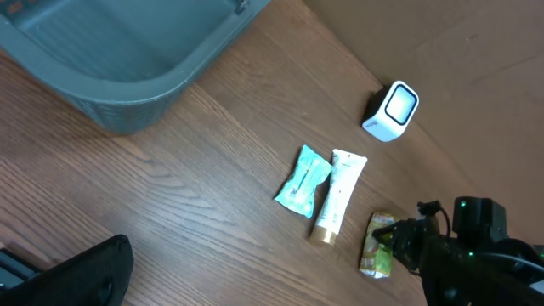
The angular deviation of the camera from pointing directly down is 28°.
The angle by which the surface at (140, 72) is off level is 0°.
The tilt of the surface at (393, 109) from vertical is 72°.
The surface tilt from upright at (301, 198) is 79°.
